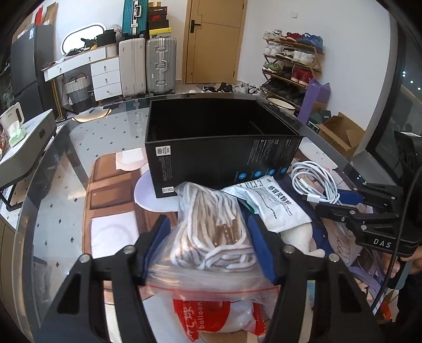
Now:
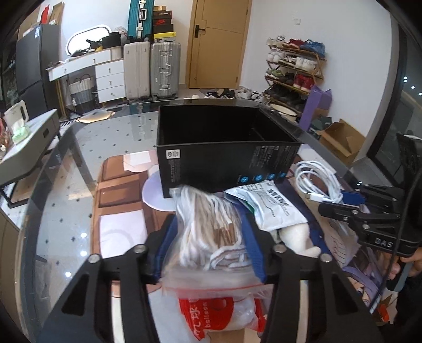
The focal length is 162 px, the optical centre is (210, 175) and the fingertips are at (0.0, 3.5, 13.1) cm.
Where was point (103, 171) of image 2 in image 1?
[95, 171]
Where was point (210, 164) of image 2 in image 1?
[204, 161]
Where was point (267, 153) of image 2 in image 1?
[266, 147]
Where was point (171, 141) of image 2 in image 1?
[162, 137]
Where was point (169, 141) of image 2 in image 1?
[160, 137]
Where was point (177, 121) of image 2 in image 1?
[170, 116]
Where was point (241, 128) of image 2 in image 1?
[239, 122]
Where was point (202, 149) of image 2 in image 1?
[195, 145]
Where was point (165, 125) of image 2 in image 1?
[157, 121]
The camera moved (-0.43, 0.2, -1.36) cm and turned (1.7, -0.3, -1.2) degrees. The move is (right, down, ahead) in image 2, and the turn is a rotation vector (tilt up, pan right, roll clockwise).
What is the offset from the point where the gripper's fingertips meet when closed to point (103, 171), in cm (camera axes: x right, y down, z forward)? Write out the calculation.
In image 1: (95, 171)
Lens distortion: too large to triangulate
Estimated depth ≈ 20.9 cm
Right of the camera ≈ -16.2 cm
Down from the camera ≈ -0.6 cm
Offset = (right, down, depth) - fingertips = (-16.2, -0.6, 20.9) - (0.0, 3.5, 13.1) = (-16.2, -4.1, 7.8) cm
If I closed now, would that point be between the fingertips? no
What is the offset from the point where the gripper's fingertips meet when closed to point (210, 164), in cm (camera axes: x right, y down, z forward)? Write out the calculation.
In image 1: (204, 161)
Lens distortion: small
Without the rotation = (204, 161) rotated by (-1.7, 0.3, 1.2) degrees = (205, 166)
Parallax in x = 205 - 210 = -5 px, too small to triangulate
Estimated depth ≈ 16.7 cm
Right of the camera = (x - centre x) × depth / focal length = (210 - 210) × 16.7 / 162 = 0.0 cm
Down from the camera = (y - centre y) × depth / focal length = (164 - 175) × 16.7 / 162 = -1.1 cm
Offset = (right, down, depth) - fingertips = (0.0, -1.1, 16.7) - (0.0, 3.5, 13.1) = (0.0, -4.6, 3.6) cm
If I closed now, would that point be between the fingertips? no
